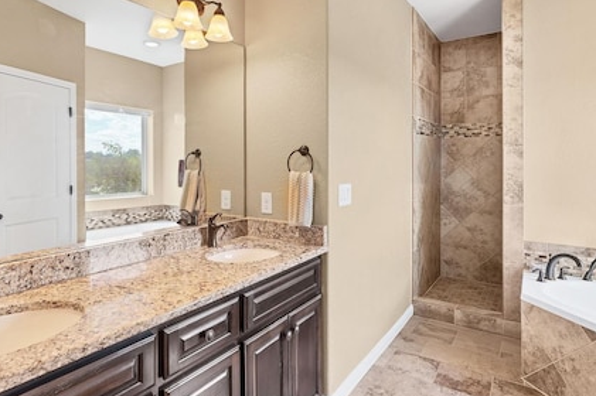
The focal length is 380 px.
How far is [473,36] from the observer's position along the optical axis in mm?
4003

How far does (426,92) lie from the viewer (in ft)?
12.3

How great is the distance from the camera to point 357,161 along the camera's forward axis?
2391 mm

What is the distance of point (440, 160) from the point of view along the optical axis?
14.1ft

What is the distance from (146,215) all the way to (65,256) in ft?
1.43

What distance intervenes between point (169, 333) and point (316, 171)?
3.77 ft

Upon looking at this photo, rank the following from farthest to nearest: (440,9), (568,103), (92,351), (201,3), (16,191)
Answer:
(440,9) → (568,103) → (201,3) → (16,191) → (92,351)

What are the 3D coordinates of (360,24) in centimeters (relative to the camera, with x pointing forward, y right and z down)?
(235, 39, -112)

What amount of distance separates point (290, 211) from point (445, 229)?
112 inches

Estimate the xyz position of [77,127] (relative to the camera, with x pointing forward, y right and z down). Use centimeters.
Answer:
(145, -91, -29)

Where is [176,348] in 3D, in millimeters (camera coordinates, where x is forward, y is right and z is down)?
(1231, -398, 478)

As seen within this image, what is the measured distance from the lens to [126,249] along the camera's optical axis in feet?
5.39

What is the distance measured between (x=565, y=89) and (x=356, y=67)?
5.51 ft

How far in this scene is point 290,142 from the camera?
2.13m

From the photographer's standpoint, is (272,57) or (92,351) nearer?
(92,351)

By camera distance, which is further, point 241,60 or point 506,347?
point 506,347

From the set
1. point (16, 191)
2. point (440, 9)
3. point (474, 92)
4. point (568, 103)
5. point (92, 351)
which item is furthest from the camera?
point (474, 92)

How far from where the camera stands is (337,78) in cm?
209

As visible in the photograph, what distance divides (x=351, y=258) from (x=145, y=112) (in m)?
1.47

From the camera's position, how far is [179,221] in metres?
1.98

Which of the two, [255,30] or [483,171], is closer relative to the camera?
[255,30]

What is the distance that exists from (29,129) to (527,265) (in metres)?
3.29

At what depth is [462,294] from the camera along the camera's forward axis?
3781 millimetres
